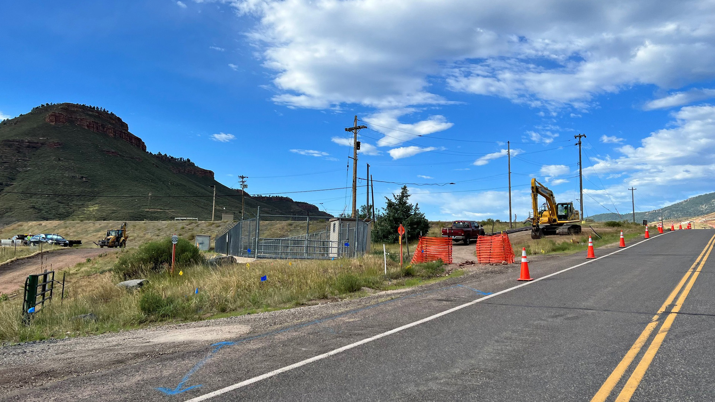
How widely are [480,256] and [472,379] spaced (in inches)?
618

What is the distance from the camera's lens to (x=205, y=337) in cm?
672

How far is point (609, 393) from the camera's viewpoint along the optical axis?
3832mm

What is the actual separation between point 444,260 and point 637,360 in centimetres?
1481

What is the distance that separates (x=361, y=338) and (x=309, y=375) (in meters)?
1.57

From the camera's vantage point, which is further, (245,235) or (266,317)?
(245,235)

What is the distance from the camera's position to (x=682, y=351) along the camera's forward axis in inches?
198

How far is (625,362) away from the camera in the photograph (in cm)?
466

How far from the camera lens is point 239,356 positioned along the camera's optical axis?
5410 mm

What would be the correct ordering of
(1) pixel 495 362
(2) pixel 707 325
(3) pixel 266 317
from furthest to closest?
(3) pixel 266 317 → (2) pixel 707 325 → (1) pixel 495 362

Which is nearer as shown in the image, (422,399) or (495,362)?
(422,399)

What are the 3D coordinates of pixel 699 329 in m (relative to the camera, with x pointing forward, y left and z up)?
(5.99, -4.79, -1.80)

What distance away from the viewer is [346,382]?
4.30 m

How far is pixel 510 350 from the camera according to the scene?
521cm

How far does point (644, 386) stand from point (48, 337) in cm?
945

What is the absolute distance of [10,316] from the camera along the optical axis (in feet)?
30.2

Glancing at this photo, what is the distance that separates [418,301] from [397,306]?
2.04 ft

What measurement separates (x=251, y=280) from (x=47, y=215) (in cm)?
7330

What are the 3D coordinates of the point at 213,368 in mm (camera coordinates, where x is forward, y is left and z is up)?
(4918, 1652, -1921)

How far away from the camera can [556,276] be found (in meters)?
12.4

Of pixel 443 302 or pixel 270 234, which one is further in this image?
pixel 270 234

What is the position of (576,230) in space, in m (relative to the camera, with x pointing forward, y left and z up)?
(34.38, -17.58, -2.38)

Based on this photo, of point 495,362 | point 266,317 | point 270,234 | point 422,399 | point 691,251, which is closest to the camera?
point 422,399
